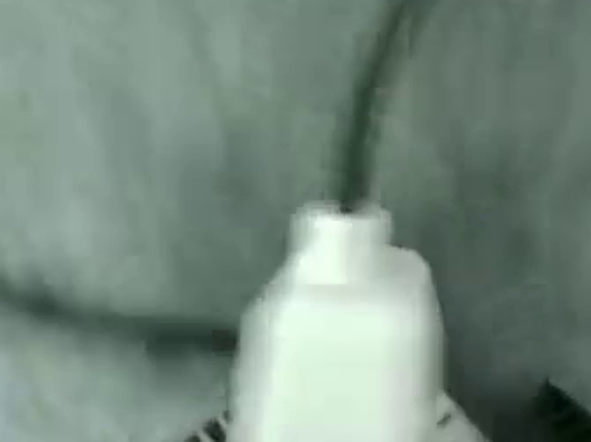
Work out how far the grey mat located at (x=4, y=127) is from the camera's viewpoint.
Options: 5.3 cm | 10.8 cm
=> 10.8 cm
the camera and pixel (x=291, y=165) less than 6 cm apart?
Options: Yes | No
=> No
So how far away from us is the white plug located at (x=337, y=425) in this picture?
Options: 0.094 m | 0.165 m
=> 0.094 m
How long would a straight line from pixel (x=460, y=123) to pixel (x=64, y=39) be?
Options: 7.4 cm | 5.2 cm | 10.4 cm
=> 5.2 cm
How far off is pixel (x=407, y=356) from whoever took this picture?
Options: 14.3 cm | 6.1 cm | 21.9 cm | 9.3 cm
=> 9.3 cm
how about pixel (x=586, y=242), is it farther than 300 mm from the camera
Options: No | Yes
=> No
